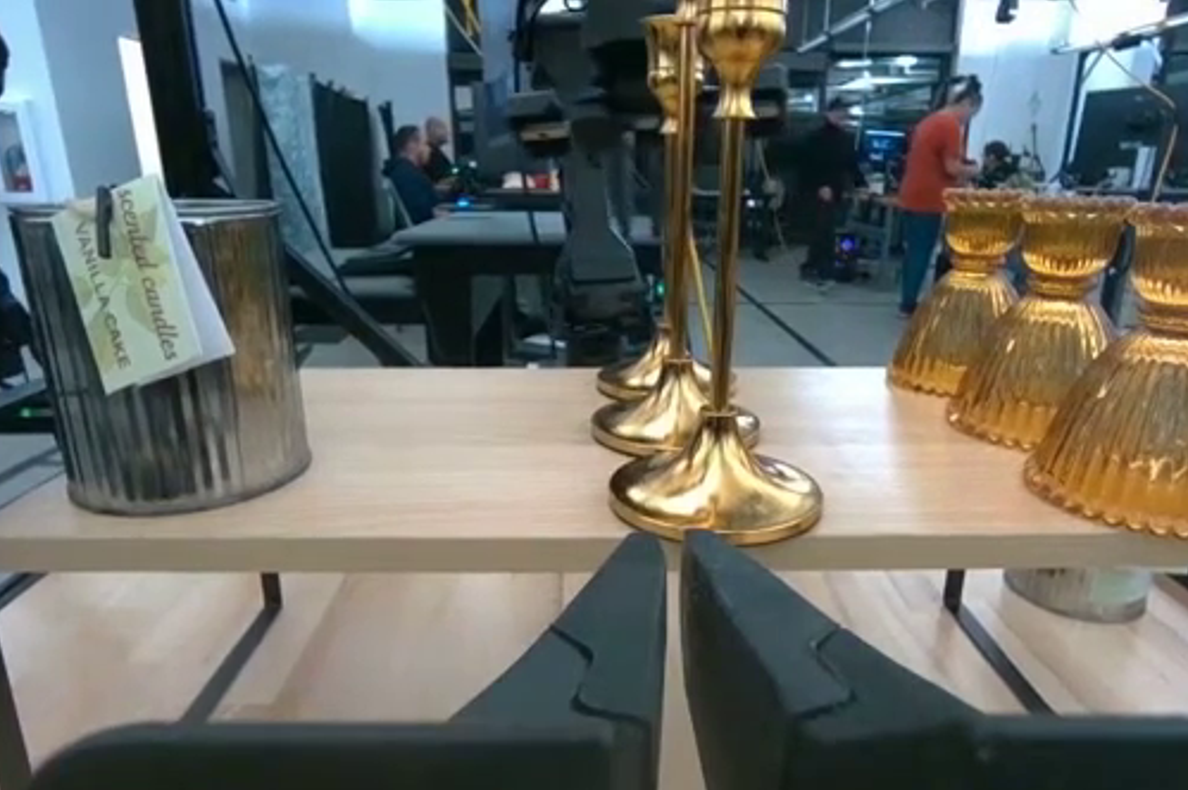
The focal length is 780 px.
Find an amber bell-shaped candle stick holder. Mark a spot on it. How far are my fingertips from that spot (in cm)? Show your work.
Where the fingertips would meet: pixel (676, 560), depth: about 10.9 cm
Amber bell-shaped candle stick holder: pixel (1155, 453), depth: about 23.5 cm
Forward = object depth - fingertip depth = 23.5 - 10.9 = 12.6 cm
Right of the fingertips: about 15.9 cm
Down from the fingertips: about -1.1 cm
Total distance = sqrt(forward^2 + right^2 + down^2) = sqrt(12.6^2 + 15.9^2 + (-1.1)^2) = 20.3 cm
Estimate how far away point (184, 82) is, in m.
0.68
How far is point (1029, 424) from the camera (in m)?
0.30
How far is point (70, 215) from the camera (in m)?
0.22
